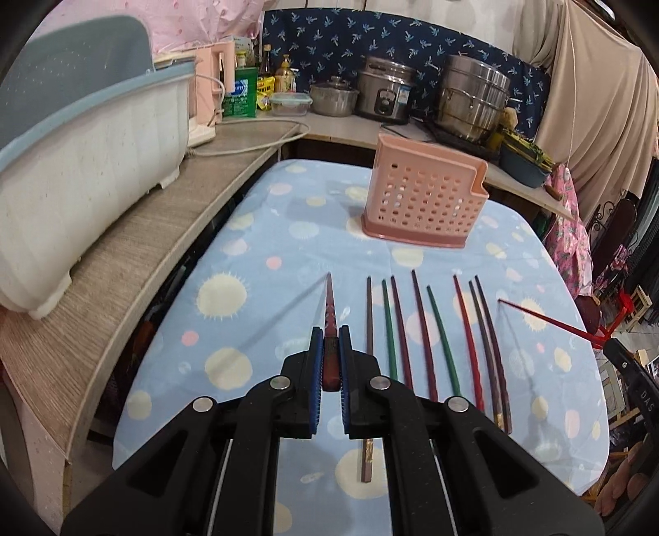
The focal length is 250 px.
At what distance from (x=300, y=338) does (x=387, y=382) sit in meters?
0.194

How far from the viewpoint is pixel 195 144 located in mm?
434

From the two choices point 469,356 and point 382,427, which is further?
point 469,356

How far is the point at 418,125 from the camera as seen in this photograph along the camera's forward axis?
95.1 cm

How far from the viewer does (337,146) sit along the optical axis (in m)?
0.688

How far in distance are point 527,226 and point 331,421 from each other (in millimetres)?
665

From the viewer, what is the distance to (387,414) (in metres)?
0.061

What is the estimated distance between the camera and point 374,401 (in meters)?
0.068

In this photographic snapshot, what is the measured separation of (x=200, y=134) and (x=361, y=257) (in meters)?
0.427

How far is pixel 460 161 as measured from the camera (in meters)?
0.342

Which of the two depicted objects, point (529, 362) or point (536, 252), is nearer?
point (529, 362)

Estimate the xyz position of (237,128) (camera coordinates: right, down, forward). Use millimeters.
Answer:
(-242, -361, 554)

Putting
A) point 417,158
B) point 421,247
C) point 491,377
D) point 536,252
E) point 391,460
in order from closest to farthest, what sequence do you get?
point 391,460, point 491,377, point 417,158, point 421,247, point 536,252

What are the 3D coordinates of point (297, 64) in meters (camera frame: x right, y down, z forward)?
(-0.163, -1.003, 0.950)

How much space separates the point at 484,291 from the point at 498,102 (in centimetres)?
79.1

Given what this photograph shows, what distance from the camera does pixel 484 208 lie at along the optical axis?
0.528m

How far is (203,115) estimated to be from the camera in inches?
20.63
